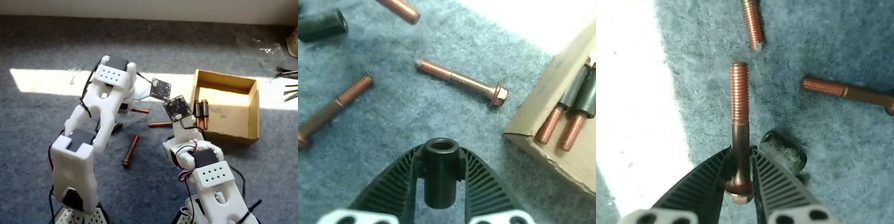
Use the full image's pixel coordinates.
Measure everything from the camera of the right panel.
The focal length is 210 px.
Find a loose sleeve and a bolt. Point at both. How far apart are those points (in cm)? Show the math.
Loose sleeve: pixel (783, 151), depth ≈ 15.9 cm
Bolt: pixel (739, 117), depth ≈ 11.6 cm
Offset in the image plane ≈ 4.2 cm
Depth offset = 15.9 - 11.6 = 4.3 cm
Total distance = √(offset in the image plane² + depth offset²) = √(4.2² + 4.3²) = 6.0 cm
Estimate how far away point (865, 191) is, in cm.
18.8
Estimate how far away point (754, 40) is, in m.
0.14
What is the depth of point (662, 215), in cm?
7.1
